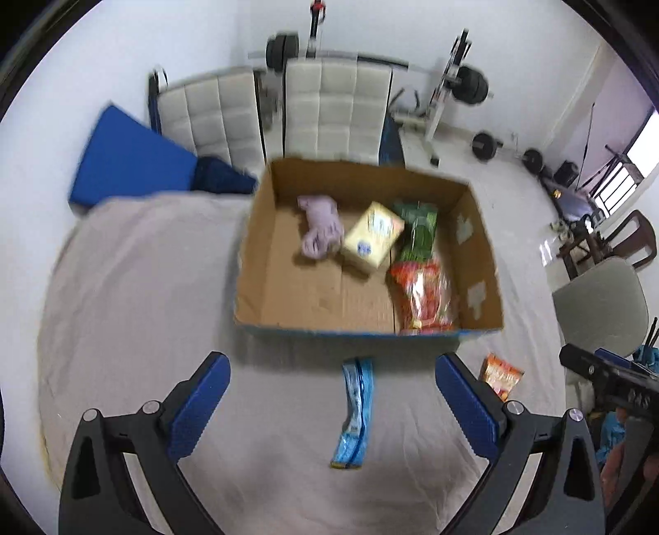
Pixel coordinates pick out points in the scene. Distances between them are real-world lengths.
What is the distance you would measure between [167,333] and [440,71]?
7.702ft

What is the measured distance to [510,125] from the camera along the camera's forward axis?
5.668 ft

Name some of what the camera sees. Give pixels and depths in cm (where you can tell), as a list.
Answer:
- green snack bag [417, 230]: 40.9 cm
- blue packet [356, 414]: 33.0 cm
- blue mat [126, 165]
- red snack bag [423, 295]: 38.4 cm
- orange snack bag [499, 375]: 36.0 cm
- lilac cloth [319, 230]: 43.0 cm

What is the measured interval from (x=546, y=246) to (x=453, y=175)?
102.4 centimetres

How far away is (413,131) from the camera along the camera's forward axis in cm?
194.3

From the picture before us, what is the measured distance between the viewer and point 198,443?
0.281 metres

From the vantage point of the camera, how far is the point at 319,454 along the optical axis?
308 mm

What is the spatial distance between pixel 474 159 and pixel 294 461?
2484 mm

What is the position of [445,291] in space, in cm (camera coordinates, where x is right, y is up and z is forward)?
(18.9, -3.1, 40.8)

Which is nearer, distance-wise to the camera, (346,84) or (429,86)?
(346,84)

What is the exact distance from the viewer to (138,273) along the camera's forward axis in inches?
14.82

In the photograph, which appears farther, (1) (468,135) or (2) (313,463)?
(1) (468,135)

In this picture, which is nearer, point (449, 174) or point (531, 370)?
point (531, 370)

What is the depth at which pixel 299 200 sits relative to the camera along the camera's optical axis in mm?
473

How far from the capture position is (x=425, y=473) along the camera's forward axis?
0.303 metres

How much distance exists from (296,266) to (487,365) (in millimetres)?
394

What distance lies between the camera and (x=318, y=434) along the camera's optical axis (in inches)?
12.66

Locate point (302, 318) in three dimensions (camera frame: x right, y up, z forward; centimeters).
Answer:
(-5.9, -7.2, 40.1)
